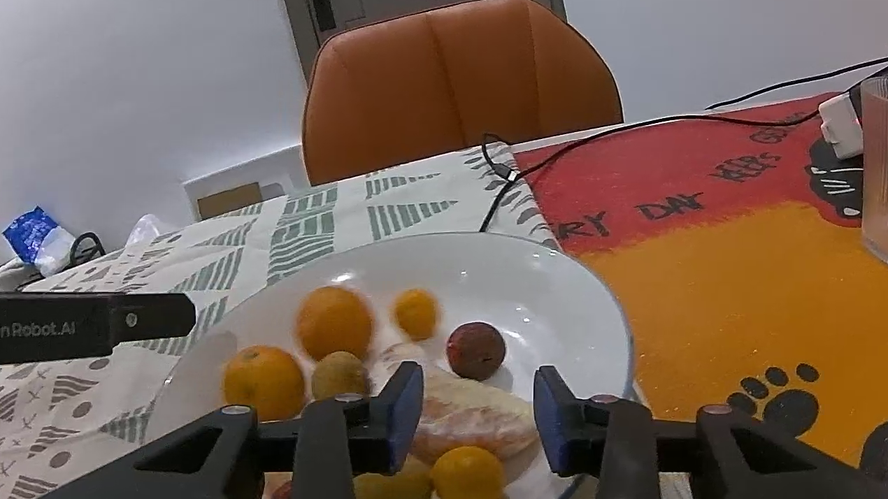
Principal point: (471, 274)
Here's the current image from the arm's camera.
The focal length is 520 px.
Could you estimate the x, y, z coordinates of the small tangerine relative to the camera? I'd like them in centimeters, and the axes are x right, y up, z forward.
(-2.8, -3.0, 24.4)
